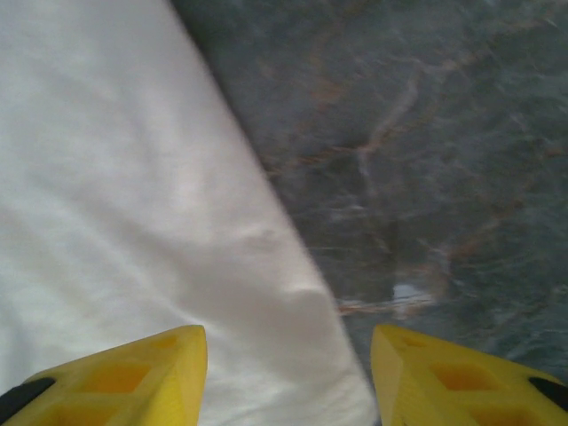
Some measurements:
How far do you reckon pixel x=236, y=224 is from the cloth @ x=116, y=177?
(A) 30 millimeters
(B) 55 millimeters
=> (B)
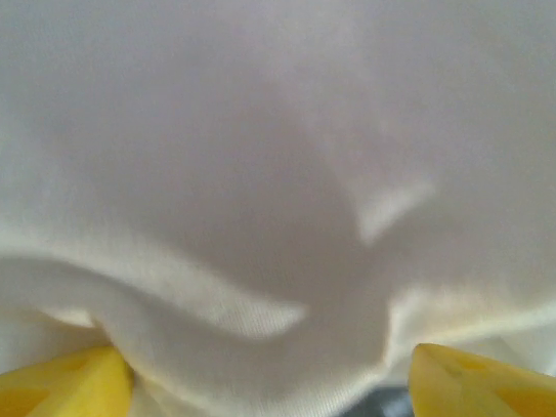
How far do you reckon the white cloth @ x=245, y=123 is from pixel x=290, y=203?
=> 23 millimeters
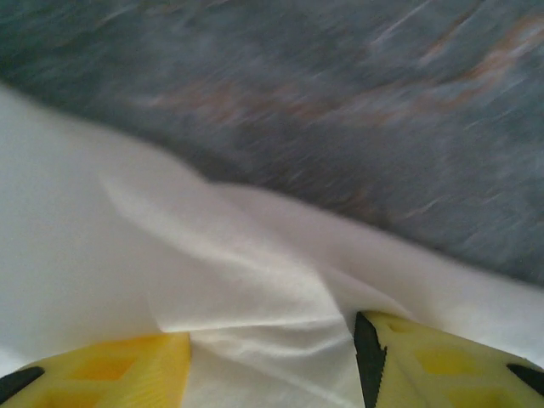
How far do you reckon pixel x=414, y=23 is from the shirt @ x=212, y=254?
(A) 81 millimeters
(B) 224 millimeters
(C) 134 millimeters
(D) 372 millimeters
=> (A)
